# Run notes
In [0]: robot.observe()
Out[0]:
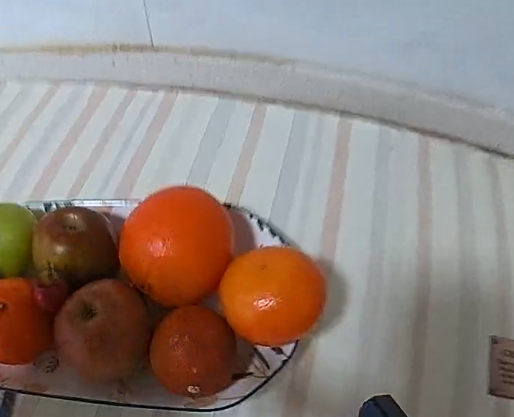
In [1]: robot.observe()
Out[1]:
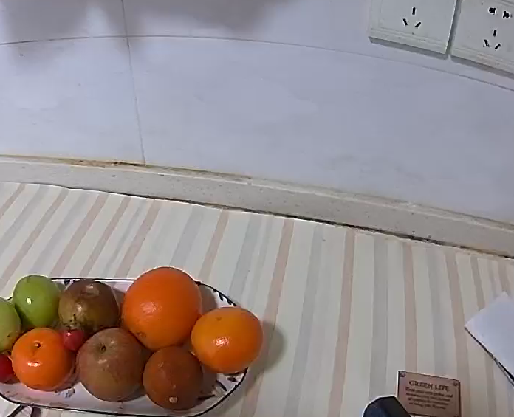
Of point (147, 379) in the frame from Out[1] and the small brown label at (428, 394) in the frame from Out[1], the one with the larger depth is the small brown label at (428, 394) in the frame from Out[1].
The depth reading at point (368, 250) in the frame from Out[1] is 0.563 meters.
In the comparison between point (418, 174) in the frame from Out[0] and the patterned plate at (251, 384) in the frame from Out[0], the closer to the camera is the patterned plate at (251, 384) in the frame from Out[0].
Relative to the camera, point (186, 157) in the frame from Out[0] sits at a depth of 0.410 meters.
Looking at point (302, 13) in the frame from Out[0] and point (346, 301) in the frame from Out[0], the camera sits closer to point (346, 301) in the frame from Out[0].
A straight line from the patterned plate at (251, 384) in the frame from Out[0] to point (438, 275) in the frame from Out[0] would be 0.180 meters long.
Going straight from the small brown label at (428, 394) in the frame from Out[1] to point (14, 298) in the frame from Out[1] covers 0.434 meters.
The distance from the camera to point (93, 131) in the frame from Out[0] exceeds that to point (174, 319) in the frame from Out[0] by 0.176 meters.
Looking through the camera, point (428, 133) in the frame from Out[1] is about 0.503 meters away.
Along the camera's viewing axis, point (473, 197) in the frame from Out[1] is 0.546 meters out.
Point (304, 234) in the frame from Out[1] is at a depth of 0.579 meters.
